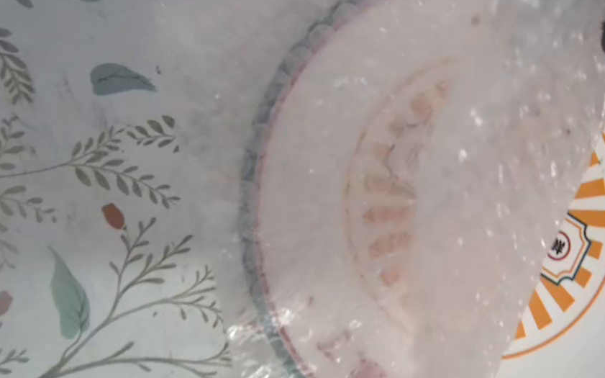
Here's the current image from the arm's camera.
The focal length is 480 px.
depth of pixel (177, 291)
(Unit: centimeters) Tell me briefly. Seen from the camera, pixel (177, 291) lies at a depth of 19 centimetres.
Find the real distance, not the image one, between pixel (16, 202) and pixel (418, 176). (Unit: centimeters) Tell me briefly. The direct distance between pixel (16, 202) and pixel (418, 176) works out to 15 centimetres.
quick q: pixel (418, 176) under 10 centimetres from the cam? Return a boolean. false
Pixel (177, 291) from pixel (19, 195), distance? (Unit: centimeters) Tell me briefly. Straight-line distance, pixel (177, 291) to pixel (19, 195): 6 centimetres.
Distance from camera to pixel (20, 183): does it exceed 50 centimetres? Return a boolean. false
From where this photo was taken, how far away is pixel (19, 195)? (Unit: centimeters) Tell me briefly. Pixel (19, 195) sits 21 centimetres from the camera.
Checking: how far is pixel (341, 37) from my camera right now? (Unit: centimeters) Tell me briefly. The distance between the lens and pixel (341, 37) is 20 centimetres.
